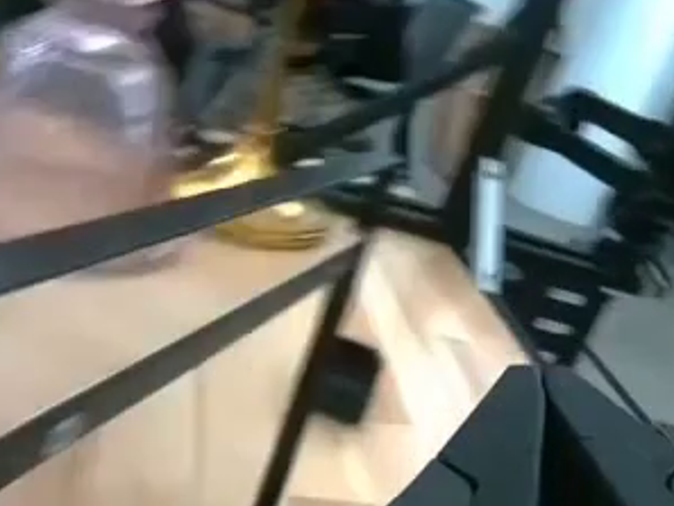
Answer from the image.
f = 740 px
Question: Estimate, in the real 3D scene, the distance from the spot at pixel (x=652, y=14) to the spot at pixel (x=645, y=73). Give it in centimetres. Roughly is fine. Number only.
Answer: 33

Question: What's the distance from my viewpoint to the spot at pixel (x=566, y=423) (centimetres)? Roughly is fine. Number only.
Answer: 8

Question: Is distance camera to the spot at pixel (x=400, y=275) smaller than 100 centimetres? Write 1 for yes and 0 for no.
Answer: 1

